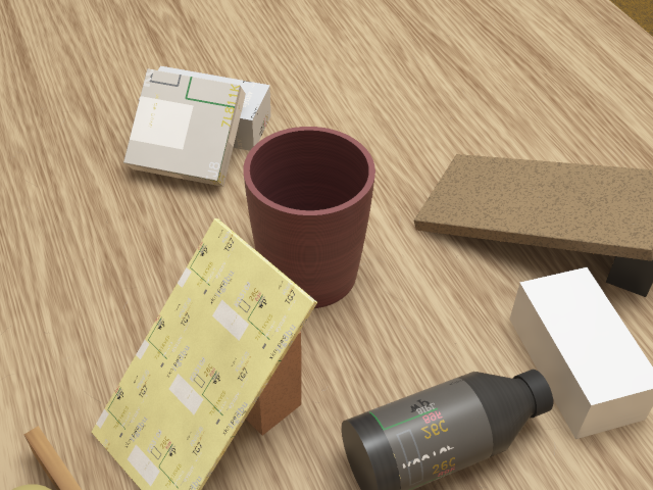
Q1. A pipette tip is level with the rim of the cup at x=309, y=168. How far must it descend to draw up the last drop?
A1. Around 106mm

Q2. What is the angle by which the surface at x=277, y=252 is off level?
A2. Around 86°

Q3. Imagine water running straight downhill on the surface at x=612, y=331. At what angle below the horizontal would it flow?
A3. Around 0°

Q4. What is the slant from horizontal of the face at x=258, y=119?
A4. Around 89°

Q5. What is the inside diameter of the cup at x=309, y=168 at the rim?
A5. Around 84mm

